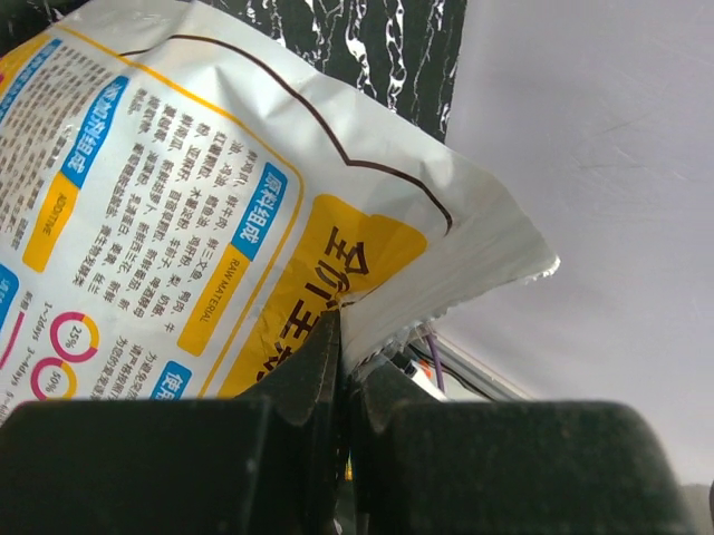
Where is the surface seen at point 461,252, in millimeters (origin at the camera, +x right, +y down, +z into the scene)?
(31, -5, 121)

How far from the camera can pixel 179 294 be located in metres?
0.15

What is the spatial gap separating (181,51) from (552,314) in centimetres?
60.9

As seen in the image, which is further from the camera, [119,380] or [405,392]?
[119,380]

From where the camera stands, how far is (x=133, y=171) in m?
0.15

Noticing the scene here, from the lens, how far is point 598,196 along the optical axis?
0.51 metres

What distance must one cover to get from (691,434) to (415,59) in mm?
591

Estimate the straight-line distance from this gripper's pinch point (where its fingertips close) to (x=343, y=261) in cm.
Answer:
2.2

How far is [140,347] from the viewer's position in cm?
15.2

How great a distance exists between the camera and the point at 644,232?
1.601 feet

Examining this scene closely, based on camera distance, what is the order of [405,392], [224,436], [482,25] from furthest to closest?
1. [482,25]
2. [405,392]
3. [224,436]

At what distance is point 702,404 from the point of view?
53.7 cm

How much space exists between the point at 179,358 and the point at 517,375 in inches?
27.55

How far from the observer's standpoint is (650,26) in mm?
403

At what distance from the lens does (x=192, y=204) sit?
0.500 ft

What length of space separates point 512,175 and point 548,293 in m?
0.18

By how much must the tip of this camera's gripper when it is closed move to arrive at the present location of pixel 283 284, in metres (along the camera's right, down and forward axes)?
(-0.021, -0.013, 0.006)

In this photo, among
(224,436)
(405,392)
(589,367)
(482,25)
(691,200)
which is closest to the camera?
(224,436)

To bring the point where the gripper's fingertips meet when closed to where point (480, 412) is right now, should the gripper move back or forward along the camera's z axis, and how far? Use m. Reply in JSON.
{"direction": "back", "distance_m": 0.116}

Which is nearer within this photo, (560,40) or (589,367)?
(560,40)

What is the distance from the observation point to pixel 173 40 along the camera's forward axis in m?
0.17

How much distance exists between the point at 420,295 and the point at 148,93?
12.1 cm

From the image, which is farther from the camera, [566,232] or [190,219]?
[566,232]

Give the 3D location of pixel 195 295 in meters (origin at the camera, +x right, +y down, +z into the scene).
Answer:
(-0.053, 0.009, 0.152)

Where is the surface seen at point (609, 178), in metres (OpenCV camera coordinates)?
(0.293, -0.104, 0.487)

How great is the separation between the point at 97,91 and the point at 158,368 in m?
0.10

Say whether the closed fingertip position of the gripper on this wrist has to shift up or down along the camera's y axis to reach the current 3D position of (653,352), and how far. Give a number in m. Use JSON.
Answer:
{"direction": "down", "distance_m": 0.086}
